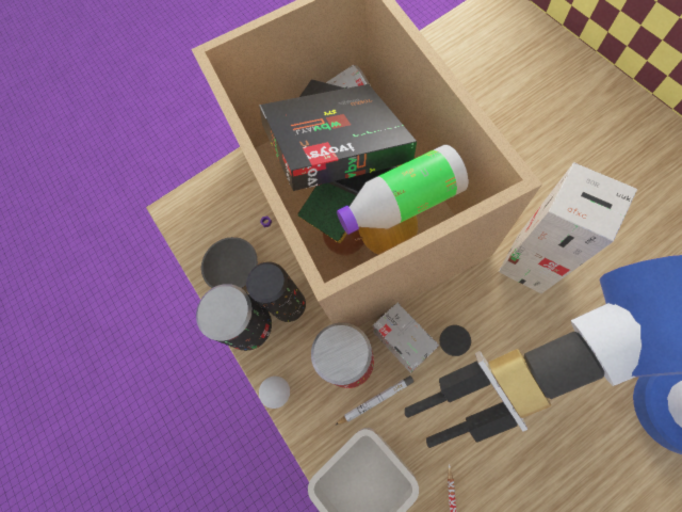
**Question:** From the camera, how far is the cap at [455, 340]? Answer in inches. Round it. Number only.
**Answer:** 23

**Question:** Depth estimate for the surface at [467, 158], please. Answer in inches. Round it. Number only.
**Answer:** 21

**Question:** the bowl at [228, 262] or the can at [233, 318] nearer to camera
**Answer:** can

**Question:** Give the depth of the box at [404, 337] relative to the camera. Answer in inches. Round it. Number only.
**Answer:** 22

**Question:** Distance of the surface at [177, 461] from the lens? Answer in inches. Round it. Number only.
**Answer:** 45

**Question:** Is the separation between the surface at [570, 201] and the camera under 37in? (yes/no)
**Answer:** Yes.

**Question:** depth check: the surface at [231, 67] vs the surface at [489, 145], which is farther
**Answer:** surface at [231, 67]

